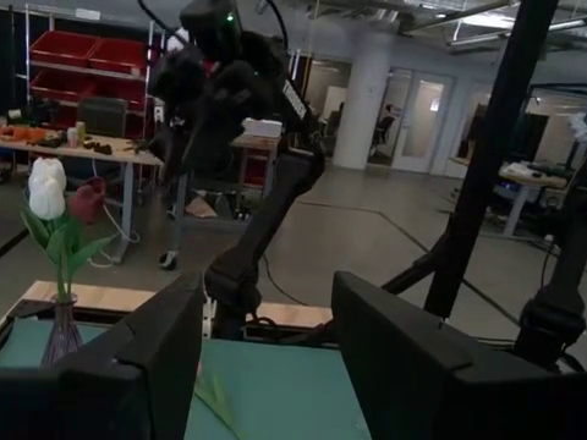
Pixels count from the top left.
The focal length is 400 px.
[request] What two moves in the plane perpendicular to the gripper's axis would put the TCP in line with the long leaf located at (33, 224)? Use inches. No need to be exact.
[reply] 9 in left, then 4 in down
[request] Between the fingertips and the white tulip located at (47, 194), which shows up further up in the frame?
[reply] the white tulip located at (47, 194)
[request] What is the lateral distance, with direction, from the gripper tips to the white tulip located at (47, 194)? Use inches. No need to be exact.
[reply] 8 in left
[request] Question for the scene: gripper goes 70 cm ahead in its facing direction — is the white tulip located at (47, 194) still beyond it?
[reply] no
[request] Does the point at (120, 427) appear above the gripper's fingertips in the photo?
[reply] no
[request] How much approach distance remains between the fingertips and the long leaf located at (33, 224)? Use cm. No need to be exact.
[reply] about 32 cm
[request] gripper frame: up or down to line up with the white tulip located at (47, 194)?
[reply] down
